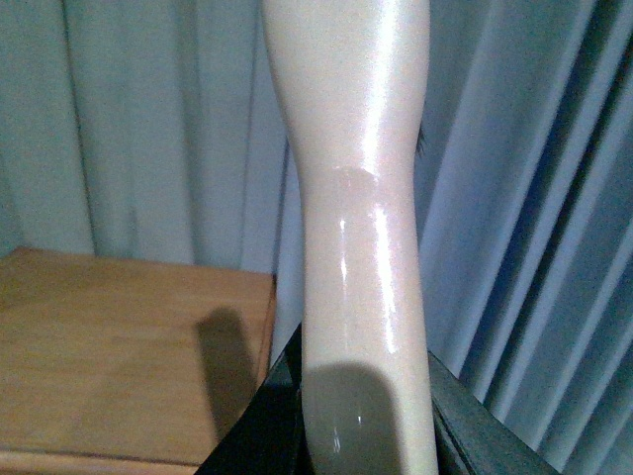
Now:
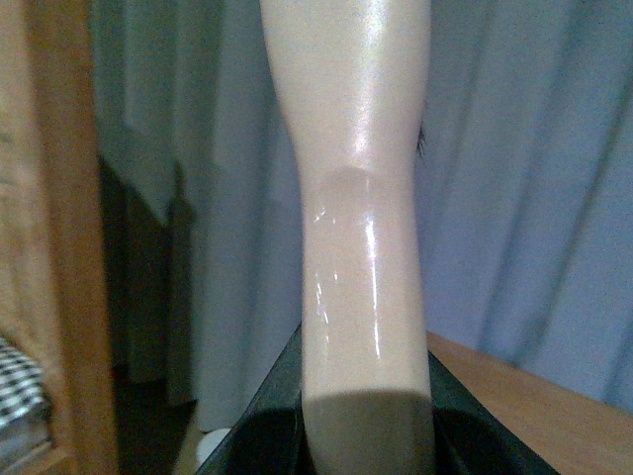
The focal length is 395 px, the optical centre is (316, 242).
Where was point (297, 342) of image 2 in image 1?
on the gripper
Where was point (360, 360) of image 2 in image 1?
moved
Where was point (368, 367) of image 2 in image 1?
moved
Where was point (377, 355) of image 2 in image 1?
moved
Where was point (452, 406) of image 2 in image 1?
on the gripper
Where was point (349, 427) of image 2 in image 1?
moved
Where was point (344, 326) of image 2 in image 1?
moved
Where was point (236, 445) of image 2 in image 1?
on the gripper
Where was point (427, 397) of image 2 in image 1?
on the gripper
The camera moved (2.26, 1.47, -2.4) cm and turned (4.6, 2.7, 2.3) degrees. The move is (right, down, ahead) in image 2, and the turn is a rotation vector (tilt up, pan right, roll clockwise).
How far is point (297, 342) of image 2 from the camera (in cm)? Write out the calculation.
Match in image 1: it moves with the camera, so can't triangulate
Depth: about 8.5 cm
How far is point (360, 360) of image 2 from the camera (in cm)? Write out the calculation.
Match in image 1: it moved, so can't triangulate
Depth: about 6.5 cm
